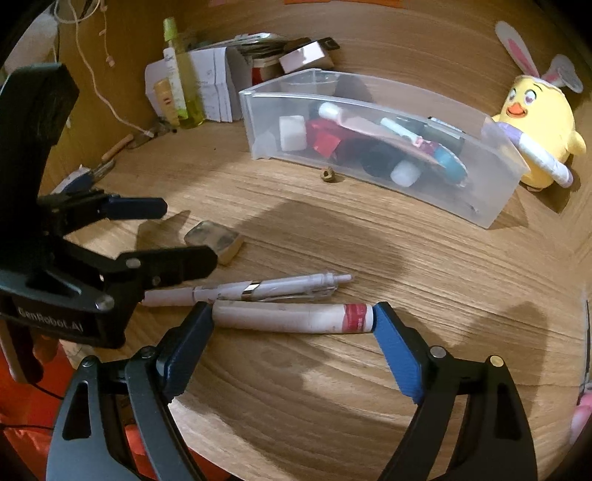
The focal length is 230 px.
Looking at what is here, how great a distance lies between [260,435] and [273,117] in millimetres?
234

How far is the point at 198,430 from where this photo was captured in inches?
3.25

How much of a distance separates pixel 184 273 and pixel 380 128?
0.165 metres

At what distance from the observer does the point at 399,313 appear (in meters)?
0.119

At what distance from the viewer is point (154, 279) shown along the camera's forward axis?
87 millimetres

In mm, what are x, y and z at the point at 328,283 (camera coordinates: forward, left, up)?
(126, -21, -21)

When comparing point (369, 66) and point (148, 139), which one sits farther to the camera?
point (148, 139)

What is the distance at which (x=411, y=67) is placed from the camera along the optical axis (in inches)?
10.19

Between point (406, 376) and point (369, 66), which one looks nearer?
point (406, 376)

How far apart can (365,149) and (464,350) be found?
16.6 cm

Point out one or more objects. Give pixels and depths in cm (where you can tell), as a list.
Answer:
- red band (355, 318)
- white pen (251, 290): 12.5 cm

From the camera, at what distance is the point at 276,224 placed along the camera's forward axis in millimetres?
170

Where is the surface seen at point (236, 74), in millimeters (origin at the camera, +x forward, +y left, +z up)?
(268, 82, 260)

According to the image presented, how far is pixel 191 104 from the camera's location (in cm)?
31.0

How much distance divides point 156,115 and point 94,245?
1.207ft

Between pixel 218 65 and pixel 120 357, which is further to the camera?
pixel 218 65

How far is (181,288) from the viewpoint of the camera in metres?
0.129

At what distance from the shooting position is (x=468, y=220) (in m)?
0.159
